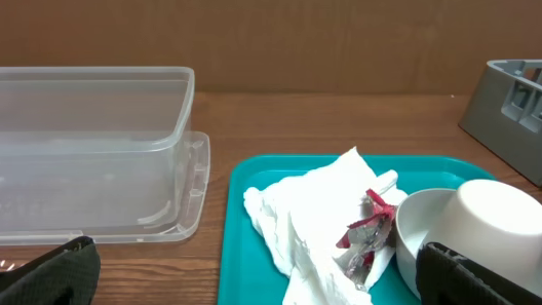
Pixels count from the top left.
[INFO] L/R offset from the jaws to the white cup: Right by 15.2 cm
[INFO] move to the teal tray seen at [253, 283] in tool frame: Left by 0.6 cm, then down by 15.1 cm, then forward by 11.8 cm
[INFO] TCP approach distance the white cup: 9.8 cm
